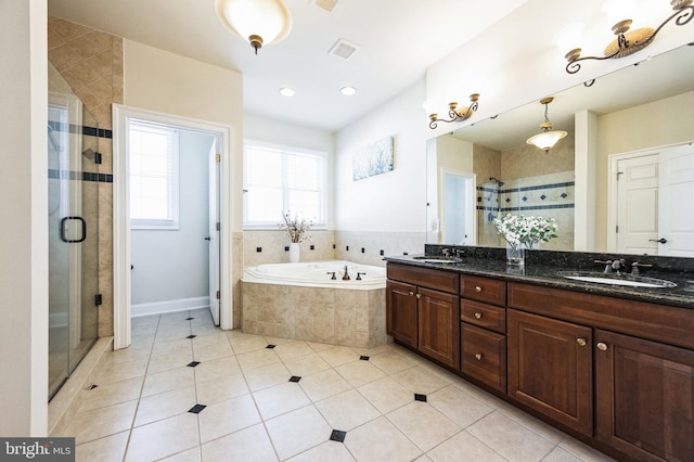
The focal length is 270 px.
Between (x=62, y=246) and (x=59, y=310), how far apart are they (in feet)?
1.45

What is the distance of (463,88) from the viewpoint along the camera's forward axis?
2416 millimetres

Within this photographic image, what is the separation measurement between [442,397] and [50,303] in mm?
2612

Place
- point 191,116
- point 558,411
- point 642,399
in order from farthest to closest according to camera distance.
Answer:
point 191,116 > point 558,411 > point 642,399

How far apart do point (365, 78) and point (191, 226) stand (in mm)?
2944

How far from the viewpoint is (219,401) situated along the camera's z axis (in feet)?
5.50

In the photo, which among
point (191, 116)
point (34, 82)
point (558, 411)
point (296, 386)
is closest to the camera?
point (34, 82)

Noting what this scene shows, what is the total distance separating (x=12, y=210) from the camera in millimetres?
786

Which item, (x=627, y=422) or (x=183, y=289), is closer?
(x=627, y=422)

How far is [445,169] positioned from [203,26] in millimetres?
2454

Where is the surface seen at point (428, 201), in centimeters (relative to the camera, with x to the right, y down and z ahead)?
(86, -31, 279)

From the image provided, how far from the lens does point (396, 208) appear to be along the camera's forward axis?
325cm

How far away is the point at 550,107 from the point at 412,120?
1.40 metres

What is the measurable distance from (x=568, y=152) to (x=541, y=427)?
5.50 ft

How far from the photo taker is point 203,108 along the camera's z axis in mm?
2746

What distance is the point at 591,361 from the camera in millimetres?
1213

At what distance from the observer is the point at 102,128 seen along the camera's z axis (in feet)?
7.67

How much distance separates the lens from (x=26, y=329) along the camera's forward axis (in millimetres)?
798

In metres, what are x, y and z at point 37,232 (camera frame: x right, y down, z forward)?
(-0.96, 0.01, 0.83)

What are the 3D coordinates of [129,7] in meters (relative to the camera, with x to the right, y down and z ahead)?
(-1.66, -1.71, 2.03)

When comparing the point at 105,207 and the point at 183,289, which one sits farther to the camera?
the point at 183,289

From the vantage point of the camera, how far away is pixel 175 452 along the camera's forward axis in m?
1.29

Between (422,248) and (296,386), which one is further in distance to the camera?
(422,248)
